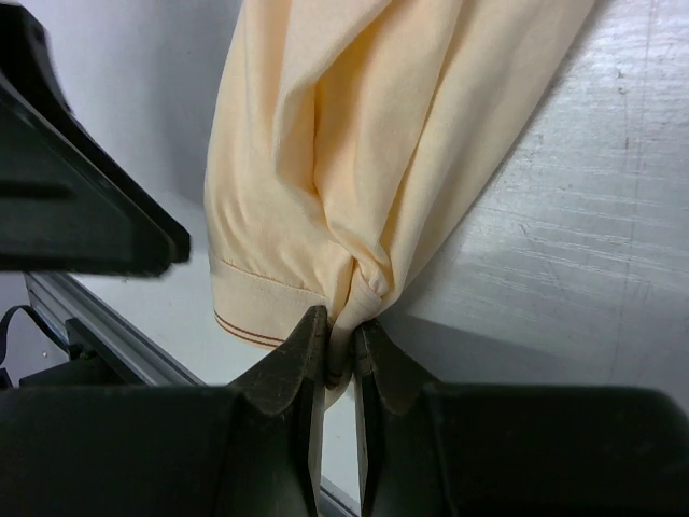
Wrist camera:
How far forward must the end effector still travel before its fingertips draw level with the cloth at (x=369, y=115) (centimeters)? 1.2
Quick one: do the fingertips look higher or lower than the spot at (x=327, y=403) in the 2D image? higher
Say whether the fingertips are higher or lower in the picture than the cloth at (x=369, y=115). lower
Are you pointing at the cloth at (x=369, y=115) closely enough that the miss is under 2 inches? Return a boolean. false
